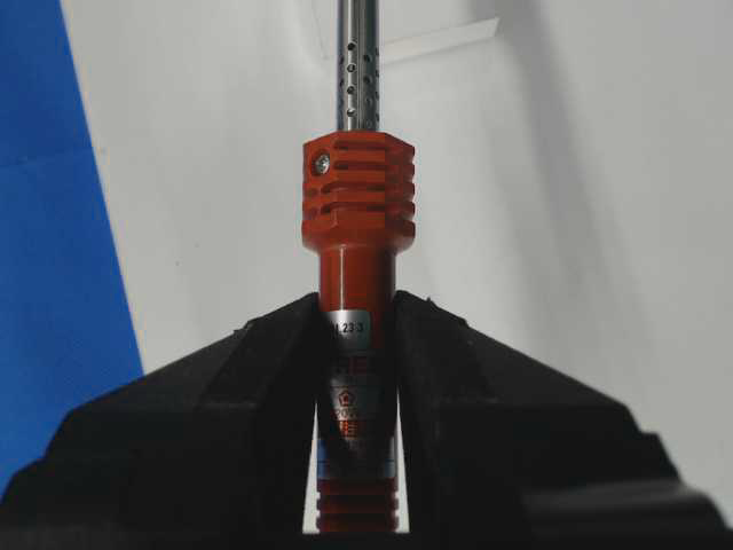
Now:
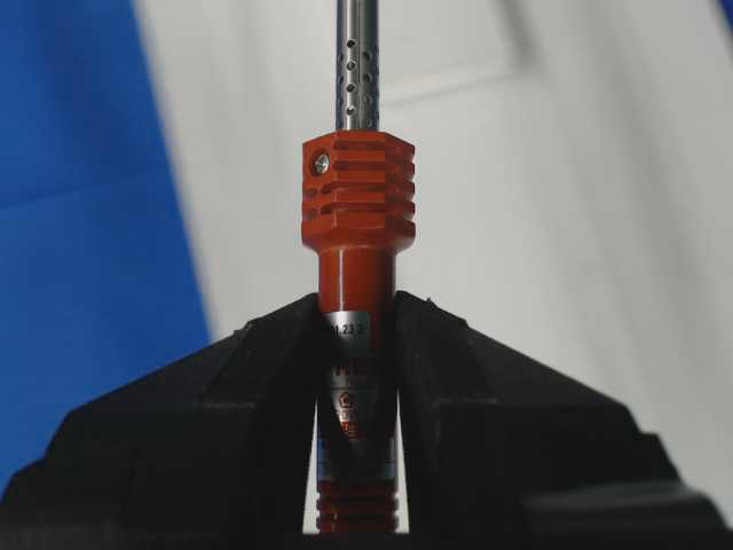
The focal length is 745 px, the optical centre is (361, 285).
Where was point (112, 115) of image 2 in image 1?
[15, 83]
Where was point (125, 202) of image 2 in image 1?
[36, 190]
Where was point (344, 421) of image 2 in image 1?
moved
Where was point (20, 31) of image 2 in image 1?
out of view
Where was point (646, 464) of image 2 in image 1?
on the gripper
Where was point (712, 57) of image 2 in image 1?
out of view
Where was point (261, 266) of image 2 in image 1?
[199, 270]
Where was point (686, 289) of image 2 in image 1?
[691, 295]
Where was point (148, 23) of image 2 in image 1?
out of view
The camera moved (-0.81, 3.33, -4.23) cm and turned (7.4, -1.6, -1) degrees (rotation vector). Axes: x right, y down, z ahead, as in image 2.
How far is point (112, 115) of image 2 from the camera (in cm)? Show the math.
In image 1: (15, 83)
Lens distortion: small
With the camera's turn undone = (15, 83) rotated by (-7.4, 1.6, 1) degrees = (51, 180)
Shift in y = 180 - 115 = 65 px
Pixels from centre = 180 - 285 = -105 px
Depth = (focal length * move down - pixels from centre * move ahead) / shift = (745 * 3.33 - (-105) * (-4.23)) / 65 = (2480.85 - 444.15) / 65 = 2036.7 / 65 = 31.3 cm
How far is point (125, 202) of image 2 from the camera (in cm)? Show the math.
In image 1: (36, 190)
Lens distortion: small
With the camera's turn undone = (36, 190) rotated by (-7.4, 1.6, 1) degrees = (64, 282)
Shift in y = 282 - 202 = 80 px
Pixels from centre = 282 - 285 = -3 px
Depth = (focal length * move down - pixels from centre * move ahead) / shift = (745 * 3.33 - (-3) * (-4.23)) / 80 = (2480.85 - 12.69) / 80 = 2468.16 / 80 = 30.9 cm
